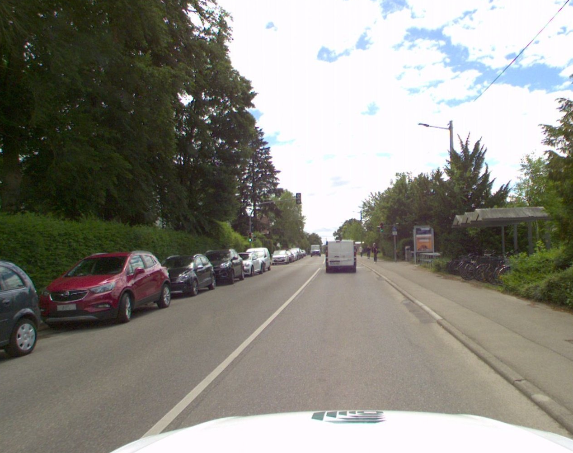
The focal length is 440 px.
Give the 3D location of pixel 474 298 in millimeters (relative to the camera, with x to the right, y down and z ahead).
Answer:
(5044, 1890, 11022)

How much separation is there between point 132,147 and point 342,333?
63.6 ft

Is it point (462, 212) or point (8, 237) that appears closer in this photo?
point (8, 237)

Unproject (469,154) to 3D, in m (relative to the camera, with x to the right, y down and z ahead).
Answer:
(9.69, -3.71, 22.04)

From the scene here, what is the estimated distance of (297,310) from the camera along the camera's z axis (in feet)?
34.6

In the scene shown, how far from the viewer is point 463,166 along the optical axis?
22.1m

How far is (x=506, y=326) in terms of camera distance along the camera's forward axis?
7251 mm

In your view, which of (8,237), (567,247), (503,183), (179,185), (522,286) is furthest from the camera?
(179,185)

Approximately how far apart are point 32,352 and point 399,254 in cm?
3867

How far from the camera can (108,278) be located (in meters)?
10.6

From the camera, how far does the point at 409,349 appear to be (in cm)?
620

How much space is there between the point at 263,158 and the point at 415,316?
73678mm

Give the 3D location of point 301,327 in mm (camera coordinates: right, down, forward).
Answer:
(341, 1888, 8275)

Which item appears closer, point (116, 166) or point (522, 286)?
point (522, 286)

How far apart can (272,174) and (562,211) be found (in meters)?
72.9

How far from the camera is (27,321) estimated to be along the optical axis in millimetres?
7667

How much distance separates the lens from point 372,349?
6.19 metres

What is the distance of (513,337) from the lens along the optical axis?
20.9ft

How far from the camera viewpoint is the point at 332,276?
22.3 metres

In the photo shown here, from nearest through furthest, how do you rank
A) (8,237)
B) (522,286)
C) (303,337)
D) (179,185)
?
(303,337) < (522,286) < (8,237) < (179,185)

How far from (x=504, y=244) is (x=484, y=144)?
648 cm

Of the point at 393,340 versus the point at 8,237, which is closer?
the point at 393,340

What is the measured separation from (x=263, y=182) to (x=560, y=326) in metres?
73.5
